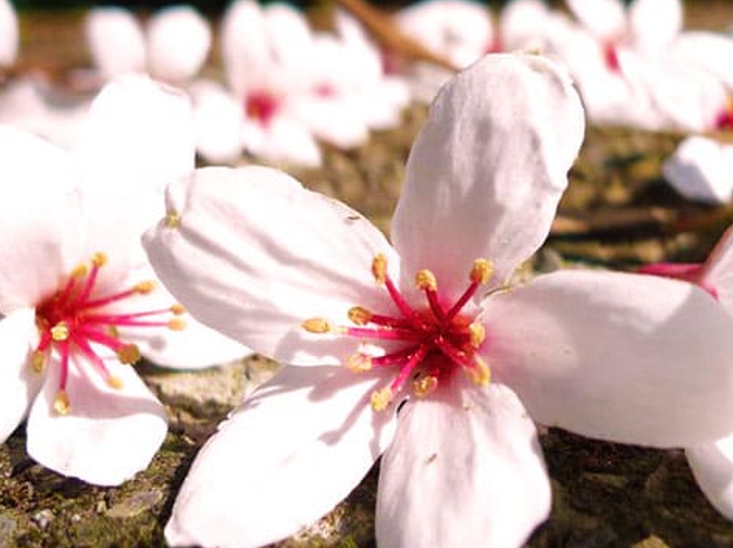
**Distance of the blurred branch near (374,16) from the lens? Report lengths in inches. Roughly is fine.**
10

